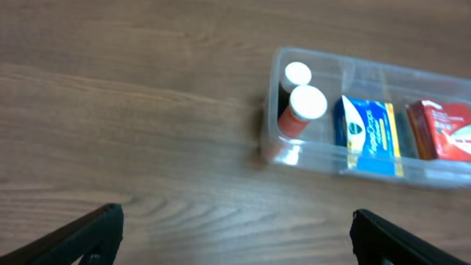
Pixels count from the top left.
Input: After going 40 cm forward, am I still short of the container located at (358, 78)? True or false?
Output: False
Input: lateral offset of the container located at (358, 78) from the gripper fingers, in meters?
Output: 0.168 m to the right
